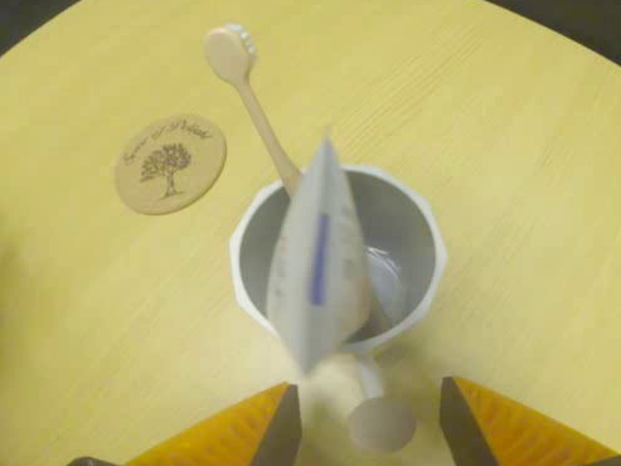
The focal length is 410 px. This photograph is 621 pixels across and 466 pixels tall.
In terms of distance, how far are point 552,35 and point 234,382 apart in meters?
0.484

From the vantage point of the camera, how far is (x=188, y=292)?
0.261 m

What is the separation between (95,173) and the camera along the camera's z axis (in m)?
0.316

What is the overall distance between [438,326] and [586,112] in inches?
10.27

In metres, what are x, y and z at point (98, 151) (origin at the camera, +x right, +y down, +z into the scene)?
(-0.194, -0.080, 0.325)

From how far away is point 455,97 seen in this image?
0.306m

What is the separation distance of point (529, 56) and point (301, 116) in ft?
0.797

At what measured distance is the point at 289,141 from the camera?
0.994 feet

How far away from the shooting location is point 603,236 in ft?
0.780

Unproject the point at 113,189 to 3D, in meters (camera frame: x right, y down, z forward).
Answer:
(-0.163, -0.038, 0.305)

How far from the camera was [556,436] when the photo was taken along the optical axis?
0.088m

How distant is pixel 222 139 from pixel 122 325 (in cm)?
17.8

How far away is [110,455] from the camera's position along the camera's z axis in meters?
0.216

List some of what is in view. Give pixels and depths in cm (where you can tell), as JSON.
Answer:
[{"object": "pale wooden desktop", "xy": [588, 194], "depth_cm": 25.4}, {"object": "wooden-handled toothbrush", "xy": [251, 96]}, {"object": "white toothpaste tube", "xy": [318, 270]}]

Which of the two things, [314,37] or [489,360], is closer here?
[489,360]

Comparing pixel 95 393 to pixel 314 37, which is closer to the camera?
pixel 95 393

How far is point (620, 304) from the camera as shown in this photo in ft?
0.702

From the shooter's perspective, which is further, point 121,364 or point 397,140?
point 397,140
